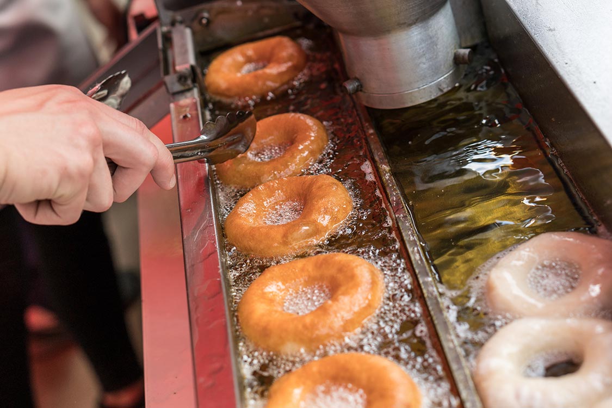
The glazed donut at x=310, y=302 — how long is it? Use a full sentence.
Measured along its longest side, the glazed donut at x=310, y=302 is about 3.5in.
How much distance separates the camera from the glazed donut at x=310, y=302? Use a full sentence.
The image puts the glazed donut at x=310, y=302 at a depth of 22.6in.
